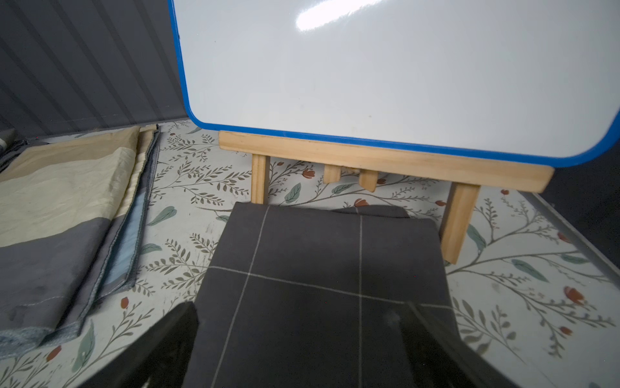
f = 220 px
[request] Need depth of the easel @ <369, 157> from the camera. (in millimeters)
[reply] 150 millimeters.
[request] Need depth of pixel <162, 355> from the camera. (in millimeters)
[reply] 73 millimeters.
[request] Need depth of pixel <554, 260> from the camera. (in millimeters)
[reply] 186 millimeters.
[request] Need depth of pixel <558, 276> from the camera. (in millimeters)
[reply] 177 millimeters.
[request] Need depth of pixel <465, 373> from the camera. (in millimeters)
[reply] 60 millimeters.
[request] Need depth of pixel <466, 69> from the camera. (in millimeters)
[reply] 116 millimeters.
